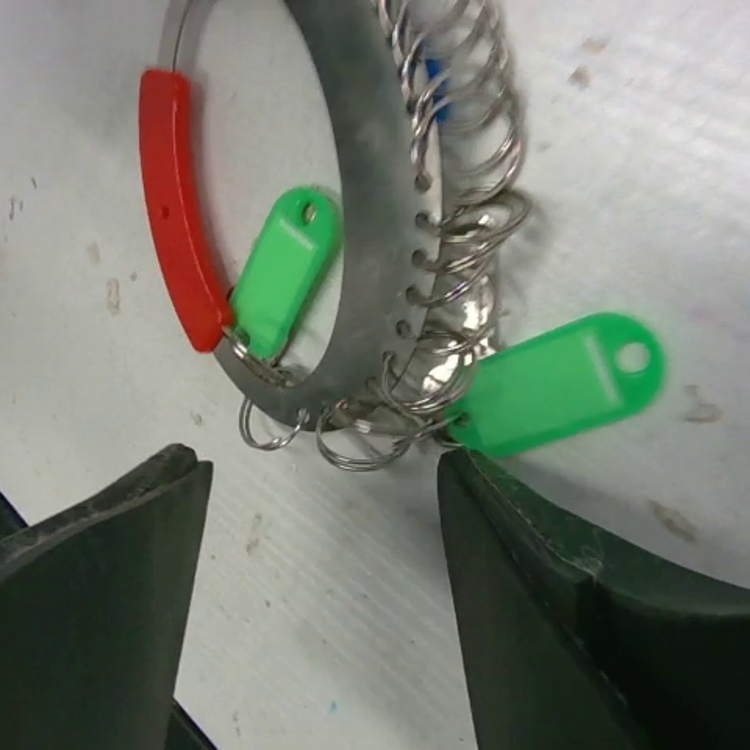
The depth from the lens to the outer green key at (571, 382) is six inches.
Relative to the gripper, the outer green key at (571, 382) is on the right.
